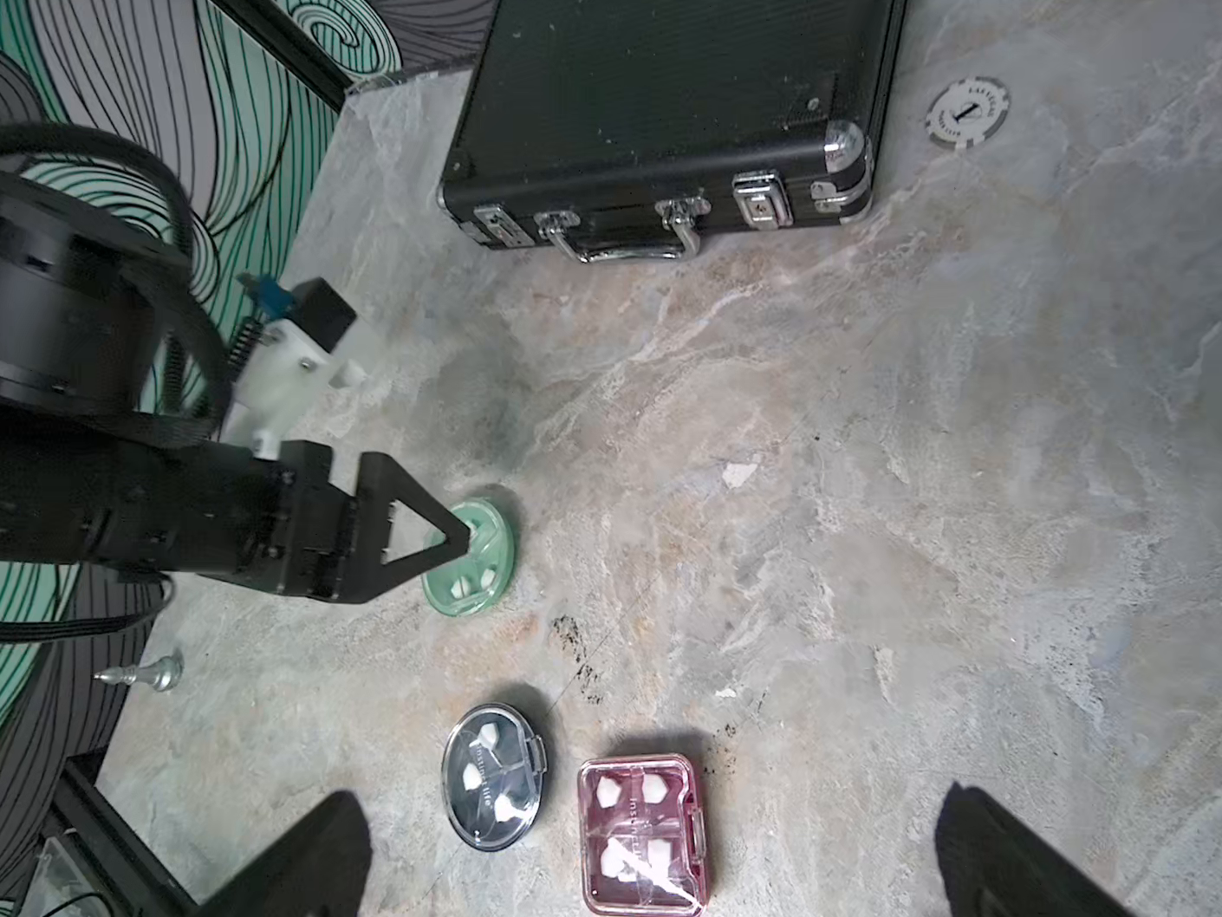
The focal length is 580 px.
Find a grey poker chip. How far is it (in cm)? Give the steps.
Position in the image: (965, 112)
Edge pixels: (944, 88), (991, 136)
Apparent size = √((991 − 944)² + (136 − 88)²) = 67 px
Physical size ≈ 4.0 cm
Depth = focal length × physical size / apparent size = 580 × 4.0 / 67 = 34.6 cm
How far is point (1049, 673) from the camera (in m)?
0.251
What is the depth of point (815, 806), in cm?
27.7
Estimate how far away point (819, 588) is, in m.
0.300
